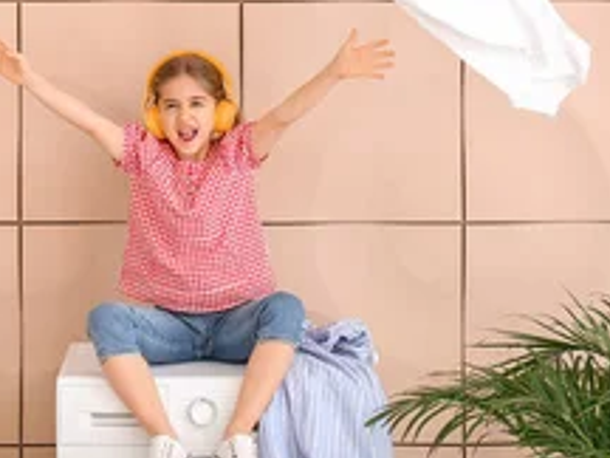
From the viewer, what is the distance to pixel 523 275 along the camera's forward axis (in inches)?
145

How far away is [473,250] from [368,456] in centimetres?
65

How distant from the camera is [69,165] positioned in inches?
142

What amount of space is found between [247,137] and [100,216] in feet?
1.20

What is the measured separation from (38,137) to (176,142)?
1.17ft

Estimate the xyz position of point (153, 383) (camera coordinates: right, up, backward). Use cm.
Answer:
(-25, -26, -313)

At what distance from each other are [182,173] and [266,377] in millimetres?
469

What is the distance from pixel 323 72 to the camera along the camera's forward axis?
10.9ft

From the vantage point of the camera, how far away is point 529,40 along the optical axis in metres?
3.19

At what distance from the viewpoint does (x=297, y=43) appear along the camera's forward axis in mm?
3618

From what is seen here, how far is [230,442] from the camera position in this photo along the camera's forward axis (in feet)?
10.1

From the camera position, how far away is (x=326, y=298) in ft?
12.0

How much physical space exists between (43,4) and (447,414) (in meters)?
1.11

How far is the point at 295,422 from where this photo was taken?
10.3ft

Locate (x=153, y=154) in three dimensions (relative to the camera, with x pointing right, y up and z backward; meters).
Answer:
(-0.27, 0.13, -3.39)

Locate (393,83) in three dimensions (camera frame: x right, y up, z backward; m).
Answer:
(0.17, 0.28, -3.64)

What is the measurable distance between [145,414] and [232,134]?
60 centimetres

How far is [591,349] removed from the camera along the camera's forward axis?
3093 mm
